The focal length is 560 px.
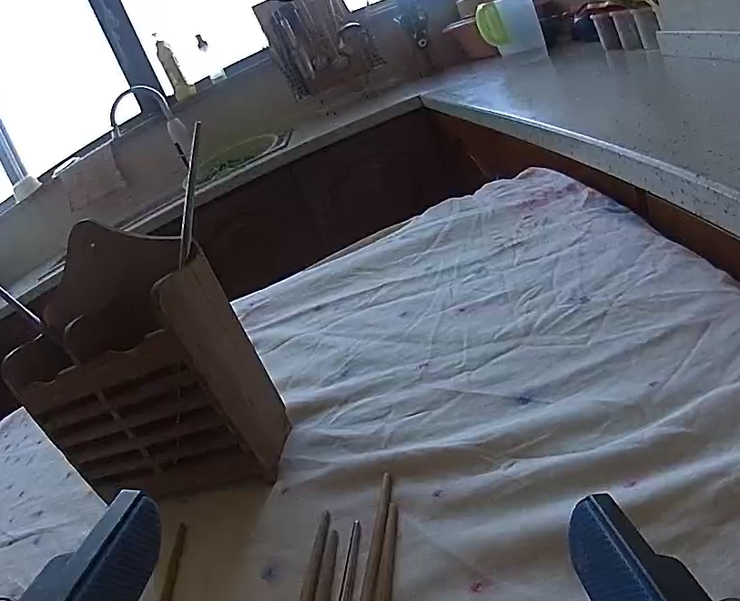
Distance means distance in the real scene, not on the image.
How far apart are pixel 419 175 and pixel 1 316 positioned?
4.043 ft

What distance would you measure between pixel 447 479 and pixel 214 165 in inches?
56.64

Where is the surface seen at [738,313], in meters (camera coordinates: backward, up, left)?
(-0.277, -0.004, -0.215)

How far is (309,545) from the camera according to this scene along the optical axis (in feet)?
0.876

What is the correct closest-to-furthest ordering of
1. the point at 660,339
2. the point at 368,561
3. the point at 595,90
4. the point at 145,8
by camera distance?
the point at 368,561 → the point at 660,339 → the point at 595,90 → the point at 145,8

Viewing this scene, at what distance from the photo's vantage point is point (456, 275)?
1.538 ft

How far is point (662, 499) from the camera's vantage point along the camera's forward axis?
0.202 m

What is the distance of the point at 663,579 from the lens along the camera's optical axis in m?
0.074

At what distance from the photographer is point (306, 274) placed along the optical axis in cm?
59.3

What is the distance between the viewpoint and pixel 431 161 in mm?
1337

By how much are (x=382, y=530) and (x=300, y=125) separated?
5.028 feet

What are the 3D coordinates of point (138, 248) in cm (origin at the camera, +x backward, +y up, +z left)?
(-33.1, 3.4, 14.5)

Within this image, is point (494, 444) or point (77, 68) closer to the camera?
point (494, 444)

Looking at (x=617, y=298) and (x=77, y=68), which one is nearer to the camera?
(x=617, y=298)

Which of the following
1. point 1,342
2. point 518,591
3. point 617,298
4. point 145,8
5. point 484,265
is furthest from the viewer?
point 145,8

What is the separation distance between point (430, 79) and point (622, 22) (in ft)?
2.285

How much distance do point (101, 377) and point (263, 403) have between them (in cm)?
10.4

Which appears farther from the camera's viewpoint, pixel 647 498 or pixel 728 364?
pixel 728 364

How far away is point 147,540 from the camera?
0.321 feet

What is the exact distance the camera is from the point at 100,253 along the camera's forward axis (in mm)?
335

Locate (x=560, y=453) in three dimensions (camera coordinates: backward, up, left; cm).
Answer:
(-25.3, -7.3, -9.2)

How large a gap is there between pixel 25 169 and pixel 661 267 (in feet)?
7.521

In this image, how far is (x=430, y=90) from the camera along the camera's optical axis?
49.09 inches
